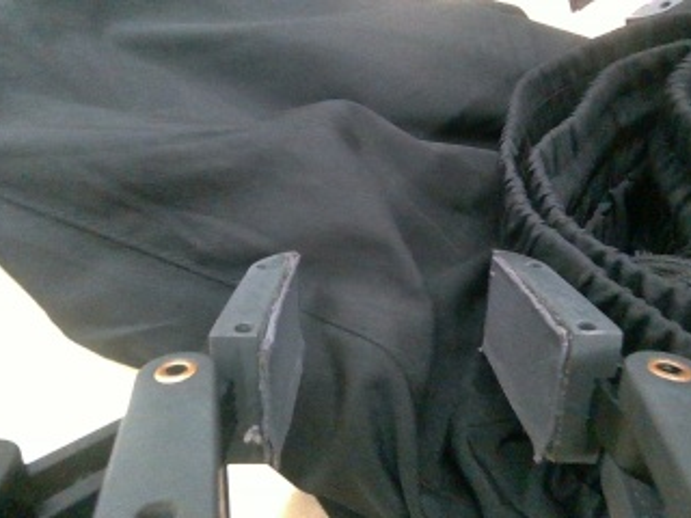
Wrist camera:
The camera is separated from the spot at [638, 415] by 6.2 cm.
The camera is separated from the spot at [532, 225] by 11.9 cm.
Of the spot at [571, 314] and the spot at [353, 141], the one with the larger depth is the spot at [353, 141].
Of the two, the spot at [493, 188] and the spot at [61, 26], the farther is the spot at [61, 26].
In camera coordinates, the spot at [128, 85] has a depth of 19.8 cm.
